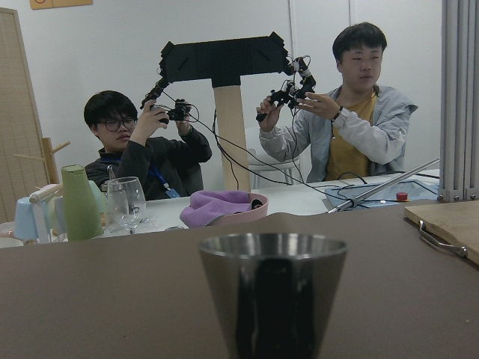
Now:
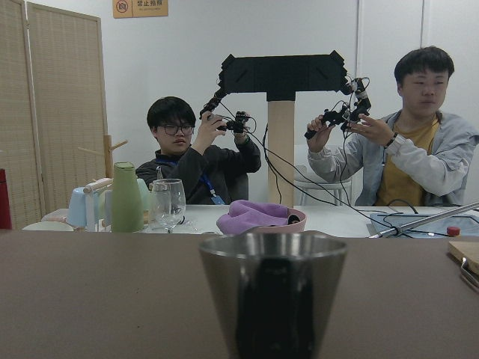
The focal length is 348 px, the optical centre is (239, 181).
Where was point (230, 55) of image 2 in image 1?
[169, 43]
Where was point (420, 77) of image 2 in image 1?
[357, 53]
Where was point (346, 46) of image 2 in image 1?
[281, 27]
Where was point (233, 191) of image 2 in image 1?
[187, 182]
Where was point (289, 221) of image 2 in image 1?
[252, 206]
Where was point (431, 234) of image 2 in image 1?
[383, 201]
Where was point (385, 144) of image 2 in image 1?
[332, 118]
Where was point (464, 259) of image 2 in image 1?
[421, 222]
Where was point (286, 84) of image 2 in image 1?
[230, 68]
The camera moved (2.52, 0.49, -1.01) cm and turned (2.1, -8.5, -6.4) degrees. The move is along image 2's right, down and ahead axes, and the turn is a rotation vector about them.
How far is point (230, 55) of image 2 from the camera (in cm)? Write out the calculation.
Same point in image 1: (169, 43)
Lens distortion: small
Corrected for the turn = (169, 43) rotated by (-2.1, 8.5, 6.4) degrees = (237, 56)
Parallax in x = 237 − 230 = 7 px, too small to triangulate
Depth ≈ 121.0 cm
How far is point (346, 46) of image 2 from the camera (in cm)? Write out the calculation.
Same point in image 1: (281, 27)
Lens distortion: small
Corrected for the turn = (281, 27) rotated by (-2.1, 8.5, 6.4) degrees = (350, 46)
Parallax in x = 350 − 346 = 4 px, too small to triangulate
Depth ≈ 239.5 cm
